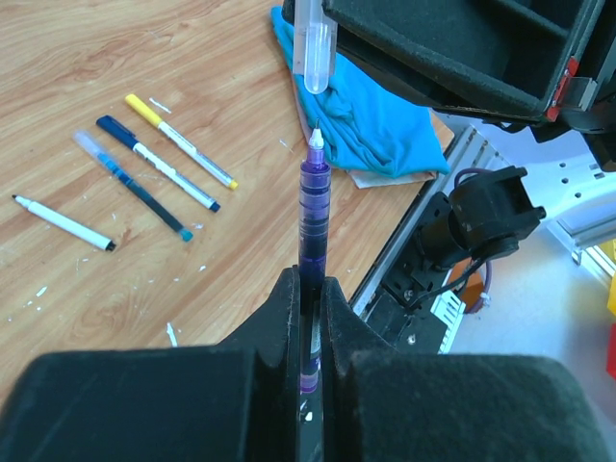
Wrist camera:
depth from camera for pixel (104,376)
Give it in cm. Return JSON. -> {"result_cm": 3}
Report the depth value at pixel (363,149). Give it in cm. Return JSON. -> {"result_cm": 47}
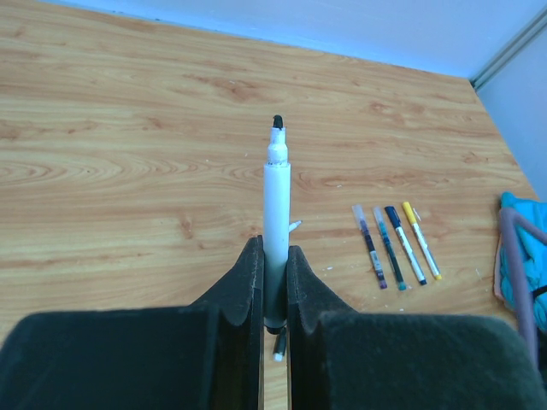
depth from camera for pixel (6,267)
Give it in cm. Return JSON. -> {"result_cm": 36}
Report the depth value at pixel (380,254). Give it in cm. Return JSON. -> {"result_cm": 53}
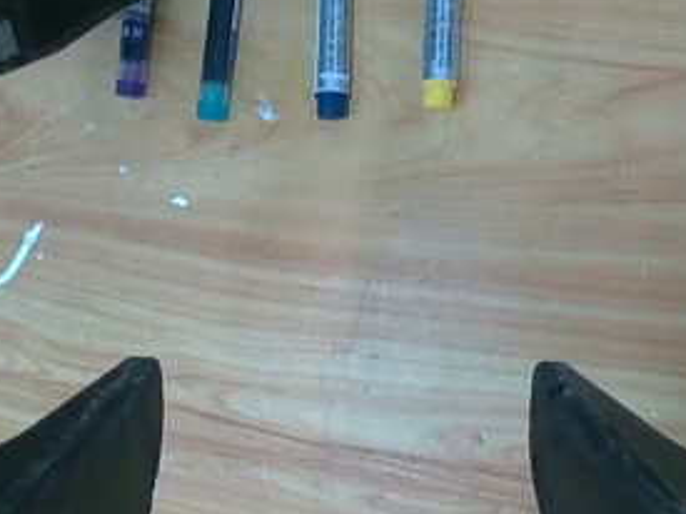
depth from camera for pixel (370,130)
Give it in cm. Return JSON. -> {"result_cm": 30}
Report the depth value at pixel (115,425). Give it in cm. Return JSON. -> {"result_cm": 12}
